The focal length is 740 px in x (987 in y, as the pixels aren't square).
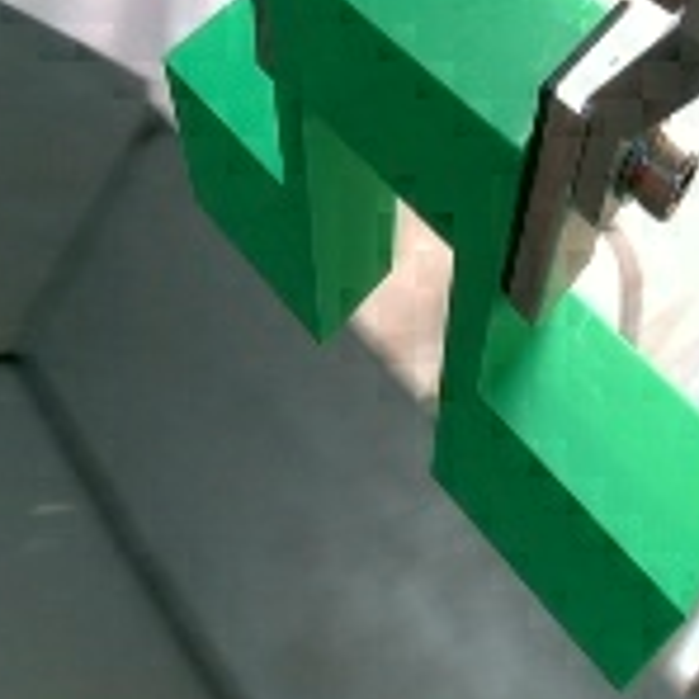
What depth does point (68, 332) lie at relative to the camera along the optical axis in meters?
0.568

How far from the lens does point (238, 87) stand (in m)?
0.189

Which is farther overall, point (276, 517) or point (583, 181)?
point (276, 517)

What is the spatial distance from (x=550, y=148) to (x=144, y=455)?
18.03 inches

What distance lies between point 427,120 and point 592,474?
0.062m

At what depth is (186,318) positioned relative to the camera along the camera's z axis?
1.882 ft

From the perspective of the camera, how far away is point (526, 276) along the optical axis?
0.122 m

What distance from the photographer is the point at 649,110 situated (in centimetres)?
9.3

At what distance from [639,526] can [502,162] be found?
0.205ft

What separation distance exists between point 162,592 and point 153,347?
14.5cm

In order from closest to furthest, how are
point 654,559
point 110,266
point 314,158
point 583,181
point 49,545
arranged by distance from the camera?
point 583,181 → point 654,559 → point 314,158 → point 49,545 → point 110,266

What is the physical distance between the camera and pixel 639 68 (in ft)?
0.300

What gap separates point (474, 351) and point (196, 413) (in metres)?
0.415

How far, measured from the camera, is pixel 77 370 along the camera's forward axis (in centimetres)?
55.3

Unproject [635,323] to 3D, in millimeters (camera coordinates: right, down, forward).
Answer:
(216, -15, 553)

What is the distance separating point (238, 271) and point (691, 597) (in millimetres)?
491

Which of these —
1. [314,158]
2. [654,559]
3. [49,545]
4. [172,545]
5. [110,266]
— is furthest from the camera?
[110,266]

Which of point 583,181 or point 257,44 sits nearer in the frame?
point 583,181

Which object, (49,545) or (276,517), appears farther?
(276,517)

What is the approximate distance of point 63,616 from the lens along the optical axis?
0.423m

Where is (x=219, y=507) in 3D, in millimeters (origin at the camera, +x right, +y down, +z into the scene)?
(-87, 79, 503)

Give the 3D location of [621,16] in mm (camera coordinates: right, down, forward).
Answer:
(38, -35, 101)

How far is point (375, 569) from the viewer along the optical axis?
48.4 centimetres
